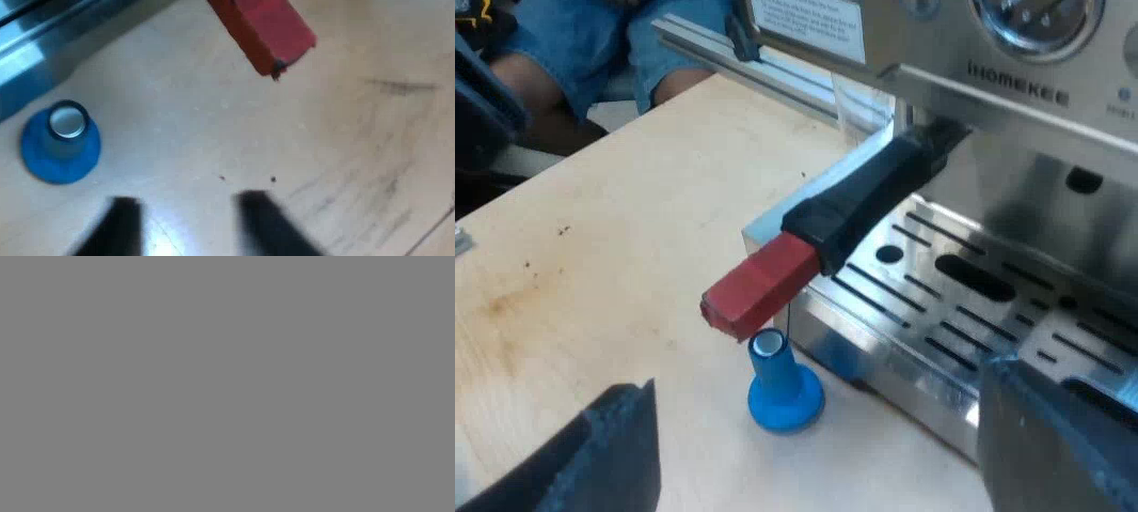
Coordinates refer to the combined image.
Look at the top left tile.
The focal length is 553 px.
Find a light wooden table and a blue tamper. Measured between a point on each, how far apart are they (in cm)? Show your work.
Light wooden table: pixel (354, 154), depth ≈ 42.0 cm
Blue tamper: pixel (61, 143), depth ≈ 30.1 cm
Gap in the image plane ≈ 19.7 cm
Depth gap = 42.0 - 30.1 = 11.9 cm
Total distance = √(gap in the image plane² + depth gap²) = √(19.7² + 11.9²) = 23.0 cm
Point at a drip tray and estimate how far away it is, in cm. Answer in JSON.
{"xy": [16, 17], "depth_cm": 32.3}
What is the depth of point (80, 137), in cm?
30.2
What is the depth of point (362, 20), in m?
0.455
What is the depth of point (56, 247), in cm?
34.8
